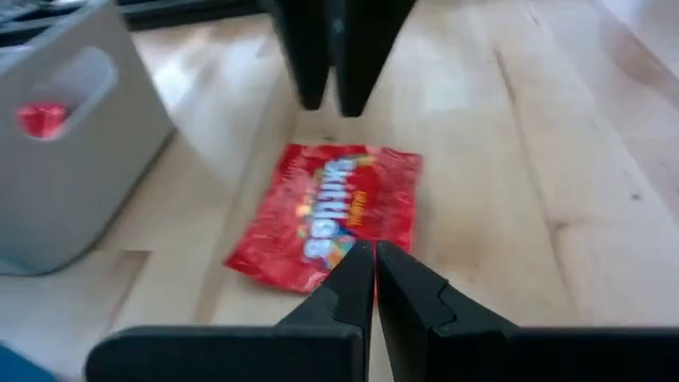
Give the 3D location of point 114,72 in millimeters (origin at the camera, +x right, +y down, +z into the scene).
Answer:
(-117, -62, 175)

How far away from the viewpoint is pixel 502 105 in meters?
0.19

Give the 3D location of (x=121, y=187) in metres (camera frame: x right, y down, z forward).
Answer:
(-0.119, -0.004, 0.184)

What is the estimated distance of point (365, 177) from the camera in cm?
16.0

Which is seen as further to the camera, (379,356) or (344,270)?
(379,356)

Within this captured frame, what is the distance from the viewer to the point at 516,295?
0.12 metres

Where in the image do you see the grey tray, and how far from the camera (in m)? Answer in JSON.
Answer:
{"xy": [64, 138], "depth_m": 0.150}

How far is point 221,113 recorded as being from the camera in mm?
233

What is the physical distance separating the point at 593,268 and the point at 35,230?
222 millimetres

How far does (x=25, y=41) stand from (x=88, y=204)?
1.226ft

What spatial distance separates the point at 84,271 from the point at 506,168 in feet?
0.67

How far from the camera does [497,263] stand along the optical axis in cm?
12.9

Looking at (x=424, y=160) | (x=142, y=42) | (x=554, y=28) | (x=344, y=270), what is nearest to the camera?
(x=344, y=270)

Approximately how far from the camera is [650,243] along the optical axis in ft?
0.41

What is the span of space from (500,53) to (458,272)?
16.7cm

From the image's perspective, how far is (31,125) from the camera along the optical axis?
207mm

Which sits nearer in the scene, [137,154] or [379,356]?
[379,356]

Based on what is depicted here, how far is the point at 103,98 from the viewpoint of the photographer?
6.68 inches
